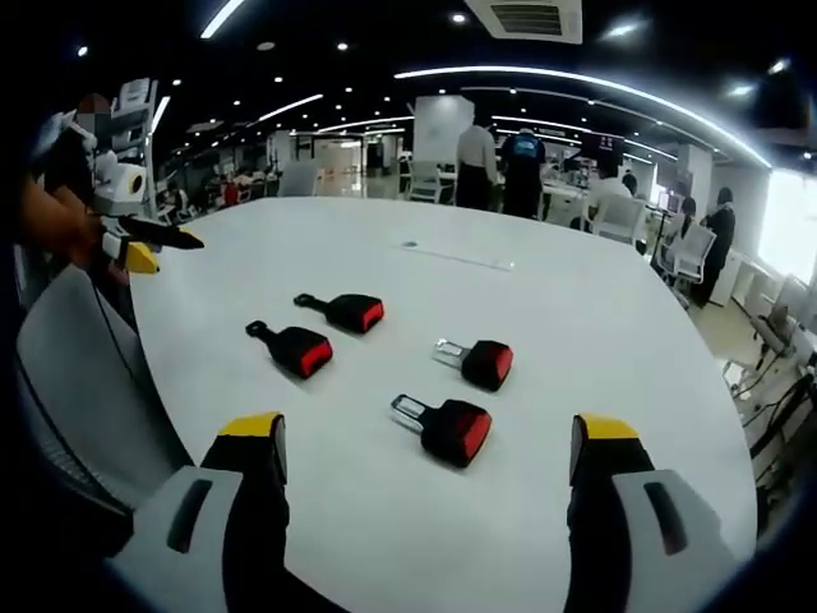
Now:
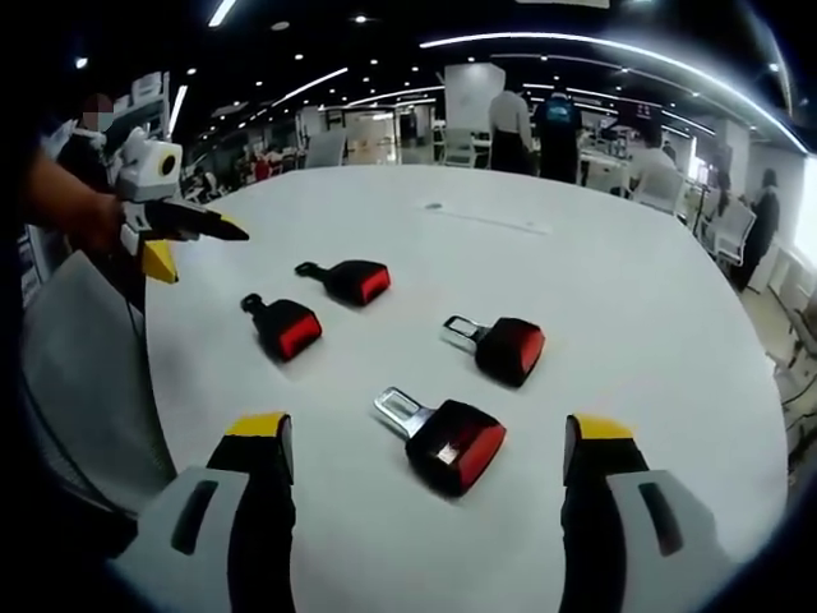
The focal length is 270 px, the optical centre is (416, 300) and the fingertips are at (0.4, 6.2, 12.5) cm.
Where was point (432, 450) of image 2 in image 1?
[442, 433]
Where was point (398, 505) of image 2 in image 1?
[419, 479]
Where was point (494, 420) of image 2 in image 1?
[484, 411]
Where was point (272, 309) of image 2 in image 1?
[283, 335]
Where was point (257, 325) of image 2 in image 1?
[269, 348]
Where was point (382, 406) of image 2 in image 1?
[396, 410]
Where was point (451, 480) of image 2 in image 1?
[457, 454]
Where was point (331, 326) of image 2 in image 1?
[338, 350]
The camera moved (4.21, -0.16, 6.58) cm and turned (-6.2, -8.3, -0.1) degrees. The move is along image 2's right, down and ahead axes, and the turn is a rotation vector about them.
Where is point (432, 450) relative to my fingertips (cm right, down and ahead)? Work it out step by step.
In image 1: (442, 433)
Lens distortion: large, but it mostly cancels out here
Corrected for the turn = (442, 433) rotated by (6.2, 8.3, 0.1) degrees = (480, 401)
Disparity in y = 401 - 450 = -49 px
Pixels from centre = 401 - 300 = 101 px
Depth = (focal length × move down - pixels from centre × move ahead) / disparity = (270 × (-0.16) - 101 × 6.58) / (-49) = (-43.2 - 664.58) / (-49) = -707.78 / (-49) = 14.4 cm
Right of the camera ≈ 1.0 cm
Down from the camera ≈ 9.0 cm
From the fingertips = (right, down, depth) - fingertips = (1.0, 9.0, 14.4) - (0.4, 6.2, 12.5) = (0.6, 2.8, 1.9) cm
Between the fingers? no
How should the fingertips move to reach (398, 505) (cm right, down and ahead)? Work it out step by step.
In image 1: (419, 479)
Lens distortion: too large to triangulate
Depth by eye ≈ 13.3 cm
Right of the camera ≈ -1.1 cm
Down from the camera ≈ 12.8 cm
From the fingertips = (right, down, depth) - fingertips = (-1.1, 12.8, 13.3) - (0.4, 6.2, 12.5) = (-1.5, 6.6, 0.8) cm
Between the fingers? no
